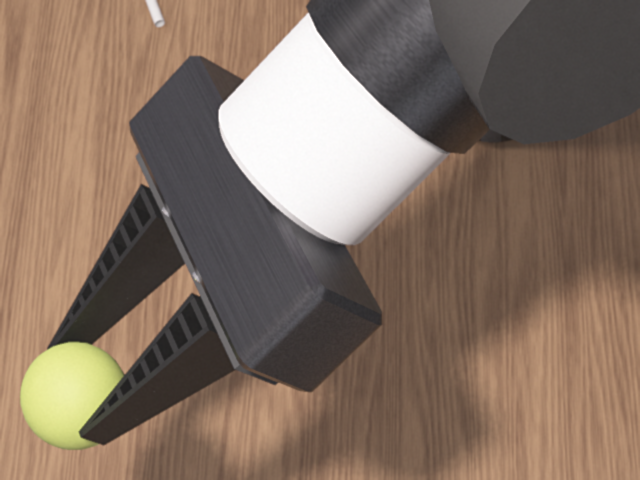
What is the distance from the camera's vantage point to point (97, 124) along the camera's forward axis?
1033 mm

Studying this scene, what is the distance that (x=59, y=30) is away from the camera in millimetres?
1072

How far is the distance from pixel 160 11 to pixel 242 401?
26.5 centimetres

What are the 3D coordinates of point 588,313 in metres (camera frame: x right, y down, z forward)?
(0.141, 0.039, 0.950)

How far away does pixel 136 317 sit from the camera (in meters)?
0.962

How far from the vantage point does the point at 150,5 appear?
107.2 cm

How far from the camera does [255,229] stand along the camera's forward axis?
1.990 feet

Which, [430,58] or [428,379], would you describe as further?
[428,379]

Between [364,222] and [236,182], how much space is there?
0.046 m

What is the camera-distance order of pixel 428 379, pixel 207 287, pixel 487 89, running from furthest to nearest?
pixel 428 379
pixel 207 287
pixel 487 89

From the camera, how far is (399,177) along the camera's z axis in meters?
0.603

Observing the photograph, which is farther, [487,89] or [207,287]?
[207,287]

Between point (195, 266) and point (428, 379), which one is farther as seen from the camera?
point (428, 379)

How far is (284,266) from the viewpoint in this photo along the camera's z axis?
591 mm

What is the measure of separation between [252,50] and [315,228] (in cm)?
46.5

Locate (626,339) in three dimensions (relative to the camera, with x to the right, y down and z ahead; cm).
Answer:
(15.9, 5.2, 94.0)

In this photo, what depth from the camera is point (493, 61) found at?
54.8cm

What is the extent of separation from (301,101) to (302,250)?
4.9 cm

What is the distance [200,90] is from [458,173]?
0.372m

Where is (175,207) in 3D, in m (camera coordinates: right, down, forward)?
(-0.051, -0.011, 0.638)

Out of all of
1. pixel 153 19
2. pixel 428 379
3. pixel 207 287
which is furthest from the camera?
pixel 153 19

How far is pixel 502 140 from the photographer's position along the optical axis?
1004mm

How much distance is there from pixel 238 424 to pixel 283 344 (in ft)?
1.123
